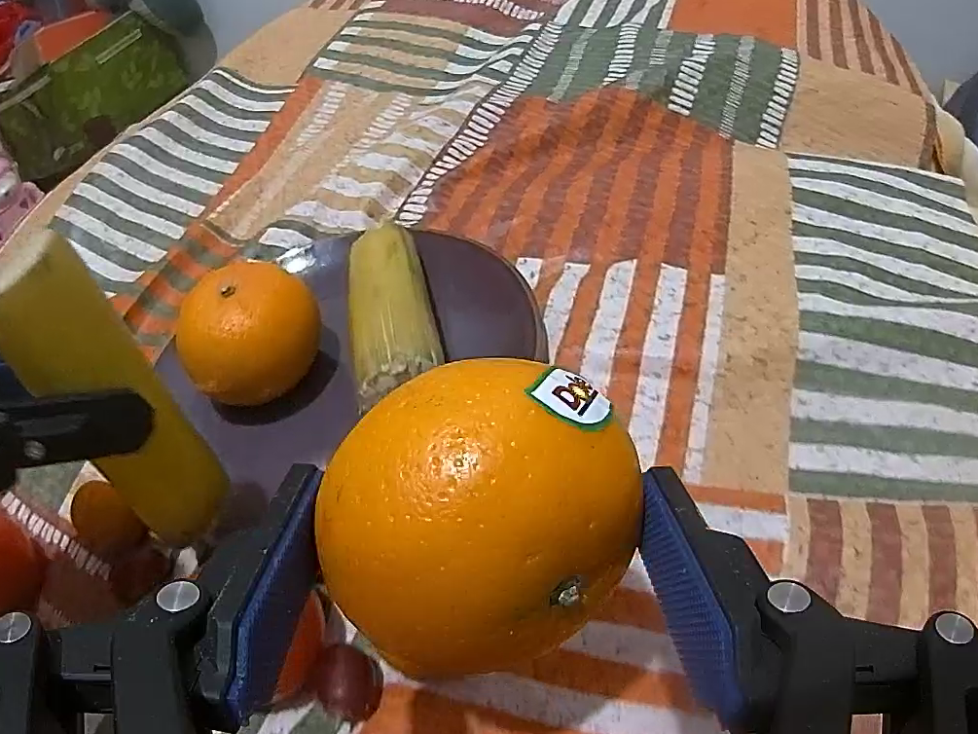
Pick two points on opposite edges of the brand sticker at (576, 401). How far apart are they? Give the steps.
Real size ≈ 1.4 cm
Endpoints: (541, 377), (606, 422)
Size in the image = √((606 − 541)² + (422 − 377)²) = 79 px
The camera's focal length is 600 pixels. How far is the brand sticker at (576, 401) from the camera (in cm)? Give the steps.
Depth = focal length × real size / size in the image = 600 × 1.4 / 79 = 10.6 cm
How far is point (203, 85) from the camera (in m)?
0.47
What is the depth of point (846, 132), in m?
0.37
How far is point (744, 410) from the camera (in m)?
0.22
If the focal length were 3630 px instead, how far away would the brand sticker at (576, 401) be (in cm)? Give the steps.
Depth = focal length × real size / size in the image = 3630 × 1.4 / 79 = 64.3 cm
